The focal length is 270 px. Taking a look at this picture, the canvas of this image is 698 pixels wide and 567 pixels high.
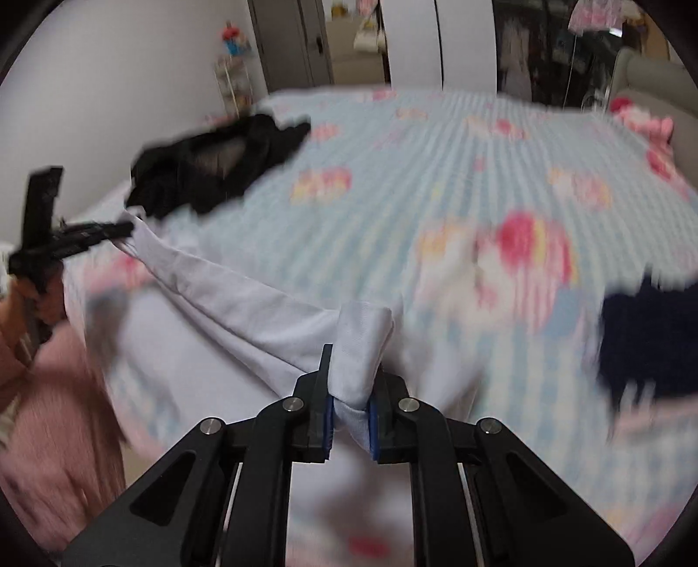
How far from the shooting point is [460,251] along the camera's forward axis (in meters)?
0.269

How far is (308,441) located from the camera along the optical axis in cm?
6.5

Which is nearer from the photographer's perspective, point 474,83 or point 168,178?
point 168,178

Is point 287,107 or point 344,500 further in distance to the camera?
point 287,107

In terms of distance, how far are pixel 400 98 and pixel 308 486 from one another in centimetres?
126.2

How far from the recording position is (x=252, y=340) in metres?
0.161

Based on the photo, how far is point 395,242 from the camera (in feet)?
1.008

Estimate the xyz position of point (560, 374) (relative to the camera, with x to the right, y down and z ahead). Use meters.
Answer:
(0.162, 0.069, 0.147)

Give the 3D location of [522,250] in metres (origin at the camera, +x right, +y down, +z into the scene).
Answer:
(0.205, -0.040, 0.264)

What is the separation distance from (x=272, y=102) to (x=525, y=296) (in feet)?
5.205

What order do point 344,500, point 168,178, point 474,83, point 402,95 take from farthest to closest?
point 474,83, point 402,95, point 168,178, point 344,500

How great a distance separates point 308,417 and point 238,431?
2.2cm

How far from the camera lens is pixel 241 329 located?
0.552 feet

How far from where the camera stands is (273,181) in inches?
19.17

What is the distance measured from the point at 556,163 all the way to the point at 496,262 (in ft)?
1.360

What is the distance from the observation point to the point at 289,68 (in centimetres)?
213.3

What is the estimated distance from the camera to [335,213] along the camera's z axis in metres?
0.359

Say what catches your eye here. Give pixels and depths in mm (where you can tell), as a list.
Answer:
- white garment (244, 305): 175 mm
- navy garment (646, 340)
